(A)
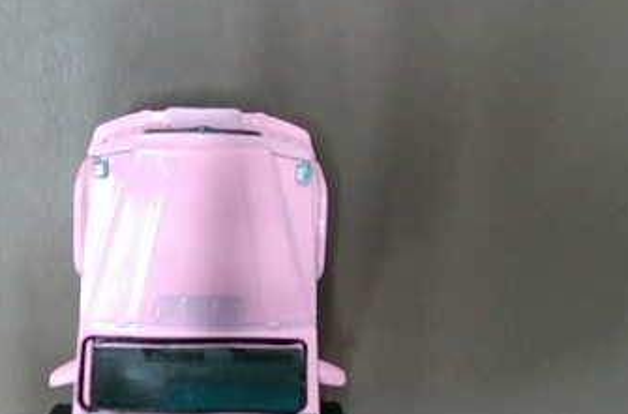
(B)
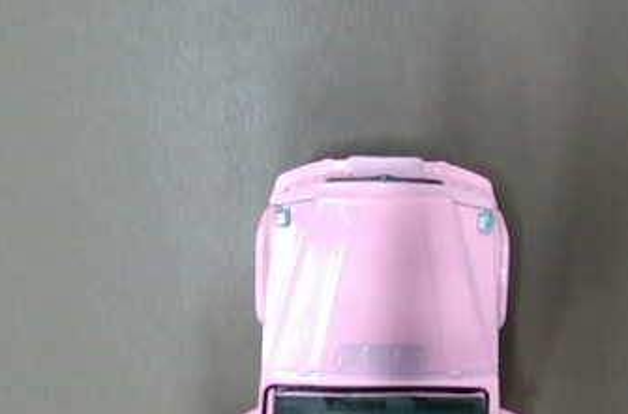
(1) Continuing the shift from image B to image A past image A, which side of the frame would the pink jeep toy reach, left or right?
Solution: Left.
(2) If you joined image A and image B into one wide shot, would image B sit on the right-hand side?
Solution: No.
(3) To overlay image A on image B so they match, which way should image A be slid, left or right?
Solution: Right.
